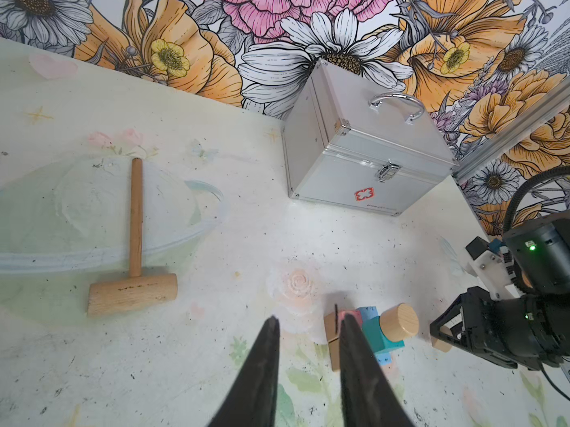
Operator: To grab the wooden mallet from the side while staying clear of the tan cylinder seen at (x=398, y=319), approach from its right or left side, camera's view?
[1] right [2] left
Robot: [2] left
Operator: Would a robot that believes the green block seen at (x=381, y=345) is further left than the wooden mallet in this view be mistaken?
[1] no [2] yes
Robot: [2] yes
